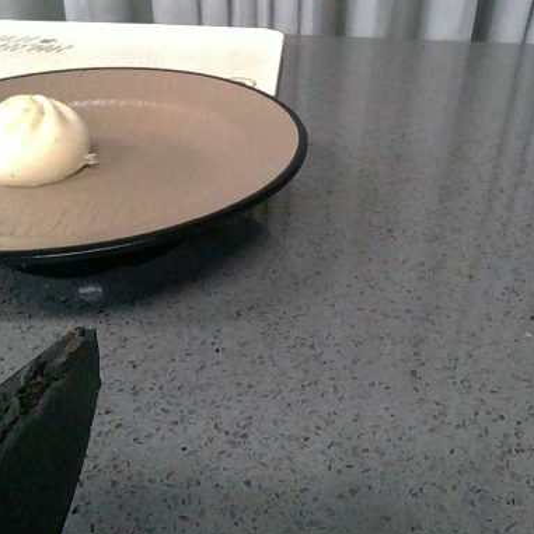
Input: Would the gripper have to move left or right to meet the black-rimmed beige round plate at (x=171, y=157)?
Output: left
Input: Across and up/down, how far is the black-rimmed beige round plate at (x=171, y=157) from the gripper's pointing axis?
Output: Left: 6.3 cm, down: 5.8 cm.
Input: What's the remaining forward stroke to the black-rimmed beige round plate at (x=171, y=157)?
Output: About 21.5 cm.
